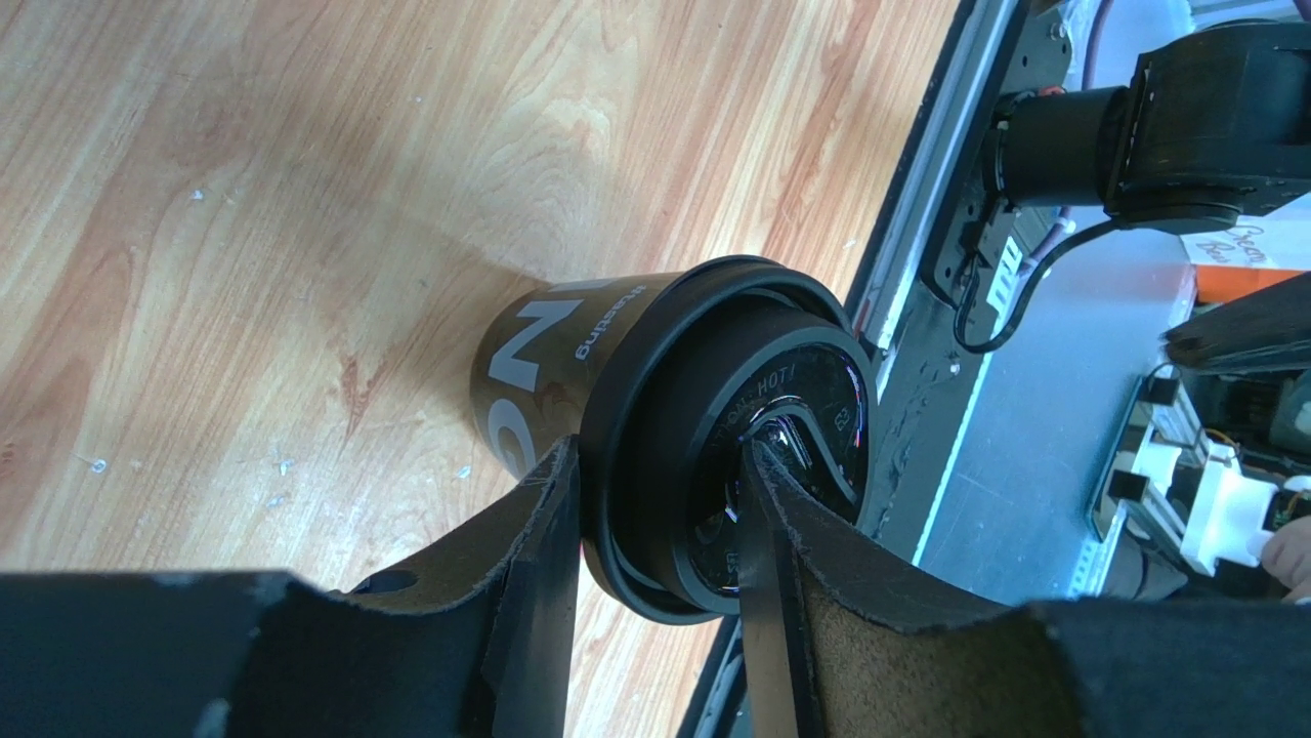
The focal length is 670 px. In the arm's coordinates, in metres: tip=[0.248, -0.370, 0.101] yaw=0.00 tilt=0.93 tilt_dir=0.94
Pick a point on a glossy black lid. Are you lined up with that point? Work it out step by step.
Glossy black lid: pixel (777, 415)
Spot straight below the gripper: (661, 460)
Error right in the image ≈ 0.017 m
Error up in the image ≈ 0.011 m
Image right, in the arm's axes = (cos(yaw), sin(yaw)) = (cos(0.00), sin(0.00)) = (1.000, 0.000)
Image up, in the arm's axes = (-sin(yaw), cos(yaw)) = (0.000, 1.000)
Move = error right × image right + error up × image up = 0.017 × (1.000, 0.000) + 0.011 × (0.000, 1.000) = (0.017, 0.011) m
Goal = tip + move = (0.248, -0.370) + (0.017, 0.011) = (0.265, -0.359) m
Distance to move = √(0.017² + 0.011²) = 0.02025 m
Lined up (within 0.02 m)? 0.02025 ≥ 0.02, so no
